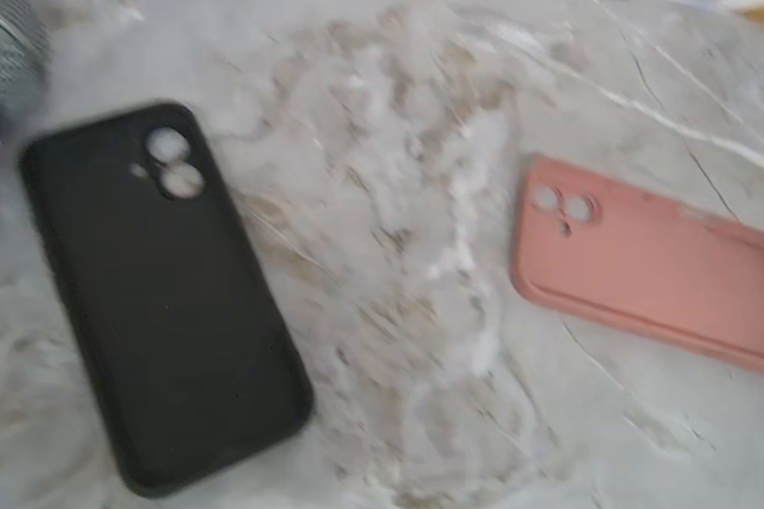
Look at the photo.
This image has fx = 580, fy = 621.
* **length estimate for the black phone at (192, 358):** 0.150 m
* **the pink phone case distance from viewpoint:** 0.290 m
